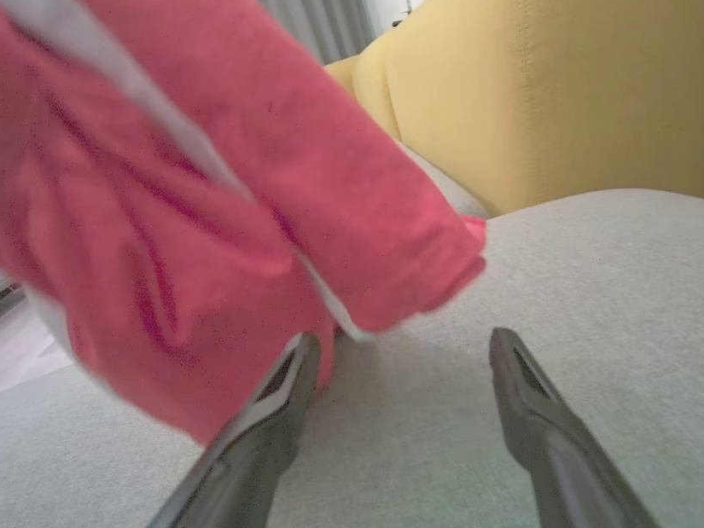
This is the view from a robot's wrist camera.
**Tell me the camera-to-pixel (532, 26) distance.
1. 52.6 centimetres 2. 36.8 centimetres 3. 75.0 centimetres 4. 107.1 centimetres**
1

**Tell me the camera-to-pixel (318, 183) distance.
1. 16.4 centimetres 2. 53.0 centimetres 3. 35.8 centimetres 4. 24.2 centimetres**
1

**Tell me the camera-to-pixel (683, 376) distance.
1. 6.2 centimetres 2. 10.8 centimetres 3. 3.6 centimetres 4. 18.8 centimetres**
4

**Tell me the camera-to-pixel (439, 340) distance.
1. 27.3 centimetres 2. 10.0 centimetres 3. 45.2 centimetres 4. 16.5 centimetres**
1

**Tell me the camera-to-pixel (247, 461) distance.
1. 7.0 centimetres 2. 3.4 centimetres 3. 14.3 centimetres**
1

